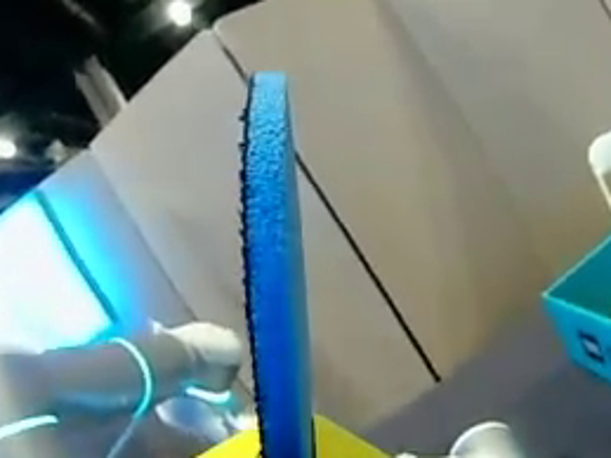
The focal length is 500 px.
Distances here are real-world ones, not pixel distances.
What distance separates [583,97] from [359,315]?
4.157ft

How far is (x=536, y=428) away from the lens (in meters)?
0.66

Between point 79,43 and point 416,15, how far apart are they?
15.437ft

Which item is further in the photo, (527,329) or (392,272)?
(392,272)

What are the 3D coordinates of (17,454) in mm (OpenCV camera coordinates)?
(-235, 184, 327)

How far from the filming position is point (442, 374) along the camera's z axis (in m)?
1.77

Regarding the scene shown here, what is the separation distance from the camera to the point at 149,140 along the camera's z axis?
1.85m

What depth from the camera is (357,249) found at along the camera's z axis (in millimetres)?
1705

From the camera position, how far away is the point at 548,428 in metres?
0.65

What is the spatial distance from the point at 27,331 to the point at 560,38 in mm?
2502

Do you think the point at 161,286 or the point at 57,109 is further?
the point at 57,109

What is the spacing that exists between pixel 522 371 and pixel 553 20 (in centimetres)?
153.8

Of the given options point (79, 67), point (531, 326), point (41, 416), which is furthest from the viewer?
point (79, 67)

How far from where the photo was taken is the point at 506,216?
76.79 inches

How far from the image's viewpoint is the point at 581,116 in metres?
1.78

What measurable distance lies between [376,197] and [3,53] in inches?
188.70

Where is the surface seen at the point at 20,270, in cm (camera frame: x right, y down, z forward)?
(-118.0, 16.8, 181.1)

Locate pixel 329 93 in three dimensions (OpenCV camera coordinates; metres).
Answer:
(0.085, -0.485, 1.731)

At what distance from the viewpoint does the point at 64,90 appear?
5550 mm

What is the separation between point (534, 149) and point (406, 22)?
0.74 meters

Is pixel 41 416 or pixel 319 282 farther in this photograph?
pixel 319 282

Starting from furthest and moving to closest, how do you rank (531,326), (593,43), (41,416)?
1. (593,43)
2. (531,326)
3. (41,416)

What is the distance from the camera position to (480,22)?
1.79 m
